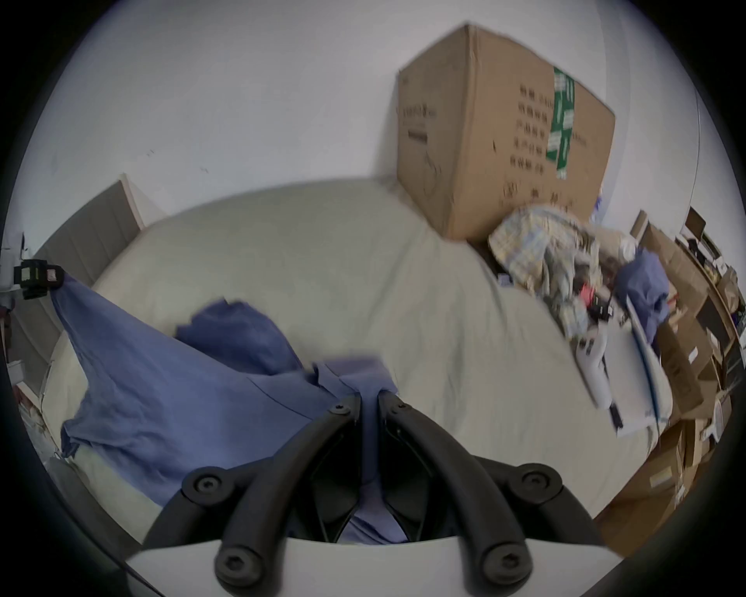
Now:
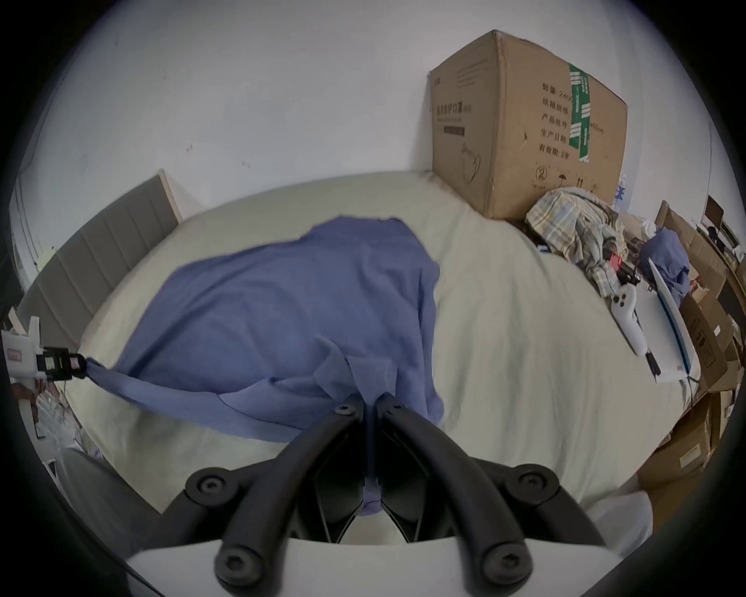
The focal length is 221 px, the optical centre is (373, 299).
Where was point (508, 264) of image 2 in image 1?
[459, 303]
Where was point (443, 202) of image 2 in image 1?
[399, 219]
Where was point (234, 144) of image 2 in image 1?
[193, 149]
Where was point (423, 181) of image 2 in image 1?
[383, 191]
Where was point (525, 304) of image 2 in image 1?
[471, 357]
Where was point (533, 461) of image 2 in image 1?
hidden
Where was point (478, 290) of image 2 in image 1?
[416, 341]
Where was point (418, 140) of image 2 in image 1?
[383, 144]
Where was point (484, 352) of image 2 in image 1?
hidden
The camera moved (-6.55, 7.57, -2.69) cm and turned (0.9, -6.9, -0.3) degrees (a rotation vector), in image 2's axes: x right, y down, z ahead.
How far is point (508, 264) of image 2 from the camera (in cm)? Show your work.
In image 1: (459, 303)
Lens distortion: too large to triangulate
Estimated depth ~ 34.8 cm
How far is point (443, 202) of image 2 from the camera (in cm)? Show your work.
In image 1: (399, 219)
Lens distortion: too large to triangulate
Estimated depth ~ 57.2 cm
